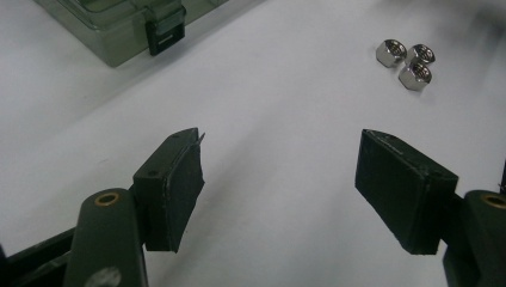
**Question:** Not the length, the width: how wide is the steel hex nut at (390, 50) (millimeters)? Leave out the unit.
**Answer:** 22

